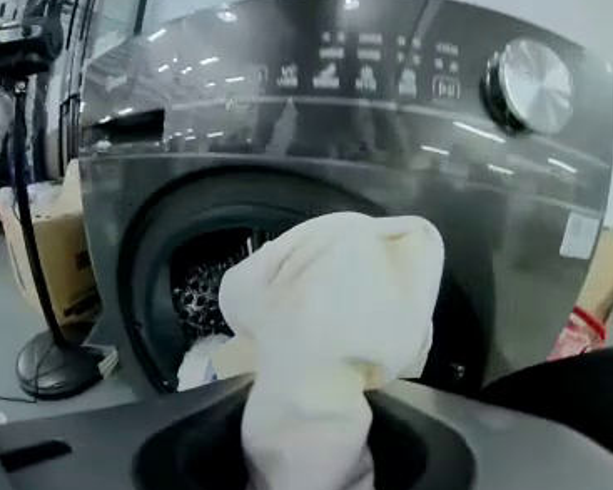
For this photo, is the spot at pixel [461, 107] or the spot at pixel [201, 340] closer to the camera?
the spot at pixel [461, 107]

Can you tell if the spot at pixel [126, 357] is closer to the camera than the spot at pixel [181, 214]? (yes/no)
no

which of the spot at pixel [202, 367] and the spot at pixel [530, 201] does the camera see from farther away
the spot at pixel [202, 367]

